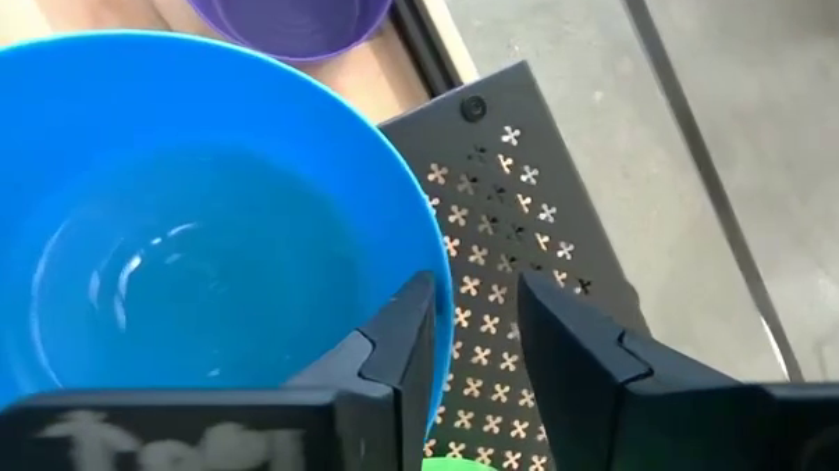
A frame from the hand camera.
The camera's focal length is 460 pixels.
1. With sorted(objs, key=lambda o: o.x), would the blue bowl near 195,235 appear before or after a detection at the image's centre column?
before
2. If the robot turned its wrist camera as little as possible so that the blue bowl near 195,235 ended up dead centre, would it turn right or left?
left
